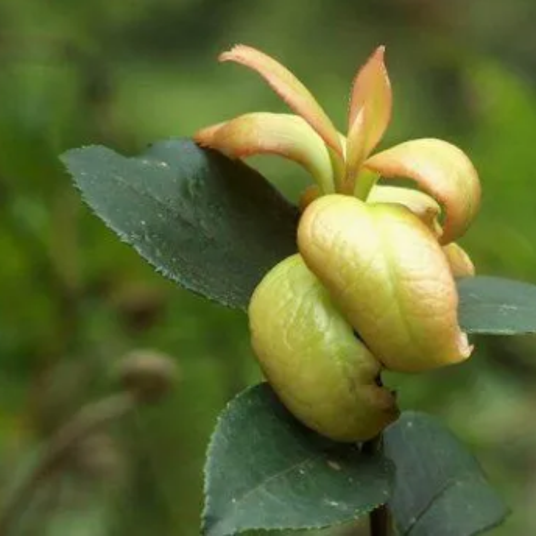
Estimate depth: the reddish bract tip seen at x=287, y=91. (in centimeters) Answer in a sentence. The depth of the reddish bract tip seen at x=287, y=91 is 40cm.
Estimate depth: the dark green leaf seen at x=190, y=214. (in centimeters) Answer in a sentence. The depth of the dark green leaf seen at x=190, y=214 is 41cm.
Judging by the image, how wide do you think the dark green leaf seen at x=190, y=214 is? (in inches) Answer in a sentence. The real-world width of the dark green leaf seen at x=190, y=214 is close to 1in.
